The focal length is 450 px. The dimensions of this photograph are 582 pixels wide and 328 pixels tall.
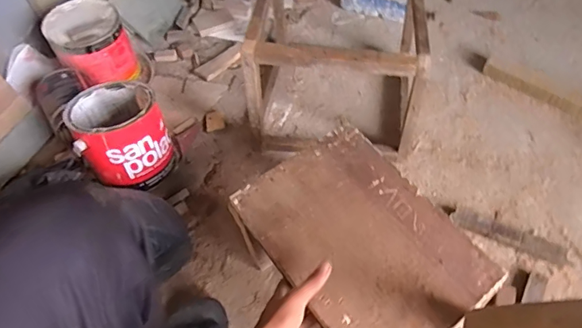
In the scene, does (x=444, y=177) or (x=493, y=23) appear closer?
(x=444, y=177)

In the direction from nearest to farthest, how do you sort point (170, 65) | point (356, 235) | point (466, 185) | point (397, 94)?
point (356, 235) → point (466, 185) → point (397, 94) → point (170, 65)

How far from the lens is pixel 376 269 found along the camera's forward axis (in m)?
0.576

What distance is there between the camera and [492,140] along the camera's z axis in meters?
0.934

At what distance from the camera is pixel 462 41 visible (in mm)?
1126

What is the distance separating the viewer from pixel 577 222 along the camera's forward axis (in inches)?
31.72

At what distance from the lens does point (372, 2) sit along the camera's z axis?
3.819ft

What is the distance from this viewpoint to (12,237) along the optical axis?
14.73 inches

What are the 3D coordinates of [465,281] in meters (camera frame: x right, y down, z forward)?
(0.219, 0.147, 0.552)

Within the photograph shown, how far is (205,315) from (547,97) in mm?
857

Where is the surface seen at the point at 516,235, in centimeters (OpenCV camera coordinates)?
(41.0, 13.0, 78.6)

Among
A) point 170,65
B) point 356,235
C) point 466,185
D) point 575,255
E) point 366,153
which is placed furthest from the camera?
point 170,65

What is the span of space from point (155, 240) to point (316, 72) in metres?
0.549

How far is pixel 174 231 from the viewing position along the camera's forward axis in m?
0.759

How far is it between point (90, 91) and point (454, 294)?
2.352 feet

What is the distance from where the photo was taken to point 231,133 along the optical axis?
0.990 metres

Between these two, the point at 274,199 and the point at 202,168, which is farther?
the point at 202,168

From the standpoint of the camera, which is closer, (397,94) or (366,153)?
(366,153)

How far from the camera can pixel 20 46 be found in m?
1.062

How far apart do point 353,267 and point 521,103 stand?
2.157ft

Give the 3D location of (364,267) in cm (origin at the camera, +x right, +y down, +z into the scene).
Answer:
(9.6, 13.4, 57.9)

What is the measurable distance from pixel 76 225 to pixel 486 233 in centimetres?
67.0

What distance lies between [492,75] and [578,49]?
0.859ft
